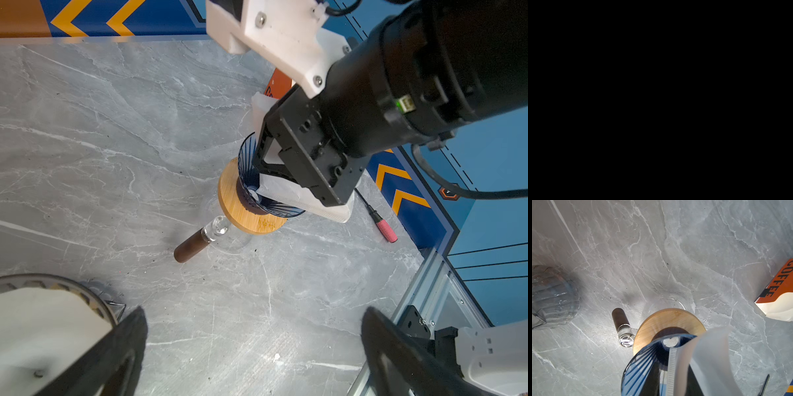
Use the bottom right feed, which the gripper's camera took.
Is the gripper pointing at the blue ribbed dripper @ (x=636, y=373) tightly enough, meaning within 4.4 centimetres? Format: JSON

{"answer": true}

